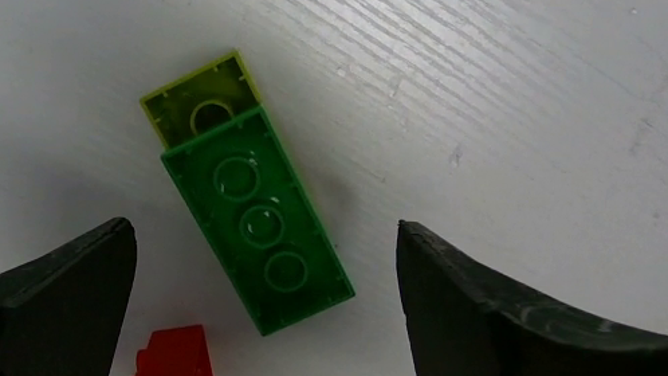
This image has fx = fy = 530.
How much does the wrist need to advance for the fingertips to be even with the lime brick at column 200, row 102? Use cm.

Close to 3.0 centimeters.

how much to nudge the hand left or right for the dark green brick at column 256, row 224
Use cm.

Maybe 0.2 centimeters left.

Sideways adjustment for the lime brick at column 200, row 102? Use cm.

Something like 1.8 centimeters left.

